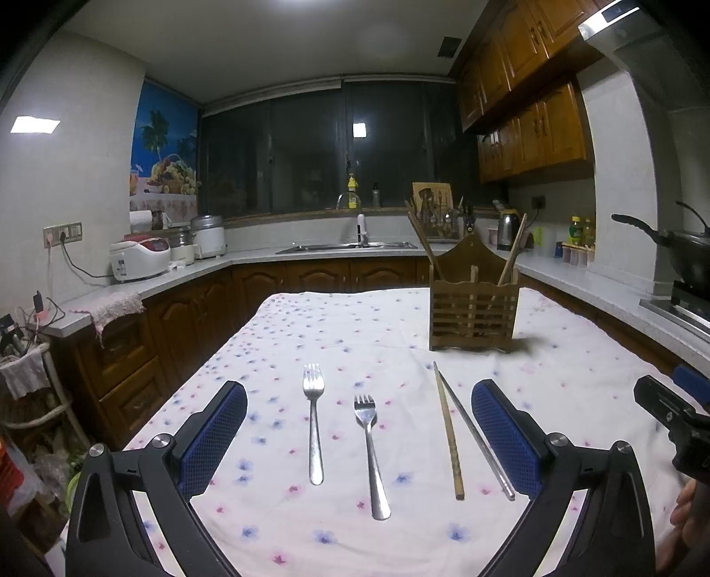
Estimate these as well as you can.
Prompt: Do you think the spot at pixel (203, 450) or the spot at pixel (546, 256) is closer to the camera?
Response: spot at pixel (203, 450)

Prompt: distance from camera to the spot at pixel (208, 387)? [inches]
Response: 13.2

Prompt: Is it the spot at pixel (159, 149) or the spot at pixel (279, 113) that's closer to the camera?
Response: spot at pixel (159, 149)

Prompt: How far apart are the spot at pixel (546, 256) and the spot at pixel (203, 450) in real space, point to point? [inches]
Response: 61.3

Prompt: Can you tell if the spot at pixel (539, 206) is more than 20 in away from the camera? (Y/N)
Response: Y.

Prompt: Where along the depth axis is the spot at pixel (359, 337), counting from the camera? [inches]
Response: 19.5

